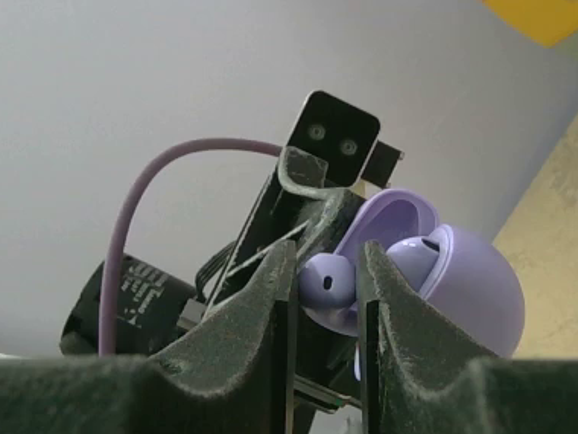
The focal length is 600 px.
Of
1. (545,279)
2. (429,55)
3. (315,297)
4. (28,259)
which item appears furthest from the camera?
(28,259)

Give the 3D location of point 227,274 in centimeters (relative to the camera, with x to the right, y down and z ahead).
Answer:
(-2.2, 2.1, 22.5)

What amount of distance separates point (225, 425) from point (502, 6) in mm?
571

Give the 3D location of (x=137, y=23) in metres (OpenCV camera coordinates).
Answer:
(-0.174, -0.223, 0.693)

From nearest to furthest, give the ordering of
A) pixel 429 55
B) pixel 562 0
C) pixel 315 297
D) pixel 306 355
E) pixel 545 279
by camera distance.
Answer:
pixel 315 297 → pixel 306 355 → pixel 562 0 → pixel 545 279 → pixel 429 55

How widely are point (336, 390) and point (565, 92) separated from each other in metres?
0.606

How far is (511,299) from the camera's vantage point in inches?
5.50

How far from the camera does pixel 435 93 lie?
694 millimetres

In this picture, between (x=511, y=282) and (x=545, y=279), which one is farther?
(x=545, y=279)

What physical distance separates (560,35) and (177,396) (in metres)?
0.581

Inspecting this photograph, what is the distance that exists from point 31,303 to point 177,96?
319mm

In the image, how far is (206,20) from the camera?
2.259 ft

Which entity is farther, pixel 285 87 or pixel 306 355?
pixel 285 87

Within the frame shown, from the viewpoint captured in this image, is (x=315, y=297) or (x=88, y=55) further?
(x=88, y=55)

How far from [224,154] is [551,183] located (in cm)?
37.3

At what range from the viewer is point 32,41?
702 mm

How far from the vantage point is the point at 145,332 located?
29.2cm

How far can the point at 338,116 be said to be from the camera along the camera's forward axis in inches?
11.90

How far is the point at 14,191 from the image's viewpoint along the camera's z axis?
0.741 meters

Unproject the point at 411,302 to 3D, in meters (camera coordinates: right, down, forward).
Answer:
(0.021, 0.014, 0.102)

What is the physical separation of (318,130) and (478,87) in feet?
1.492

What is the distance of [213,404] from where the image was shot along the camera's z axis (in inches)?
1.87

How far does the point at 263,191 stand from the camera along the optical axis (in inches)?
10.08
